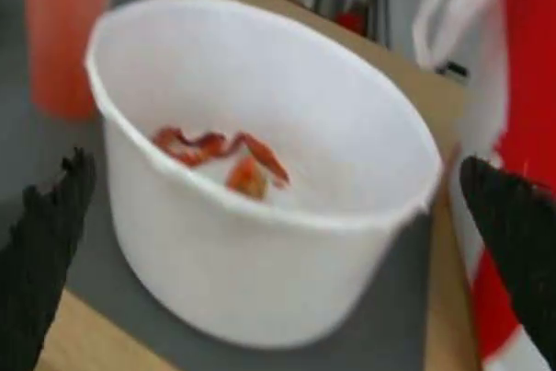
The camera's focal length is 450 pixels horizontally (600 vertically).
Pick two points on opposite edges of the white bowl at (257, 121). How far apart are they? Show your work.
Real size ≈ 21.1 cm
Edges: (140, 279), (322, 36)
Apparent size = sqrt((322 - 140)^2 + (279 - 36)^2) = 304 px
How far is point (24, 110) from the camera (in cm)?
36.2
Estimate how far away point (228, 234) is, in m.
0.221
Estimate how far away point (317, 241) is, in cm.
22.1
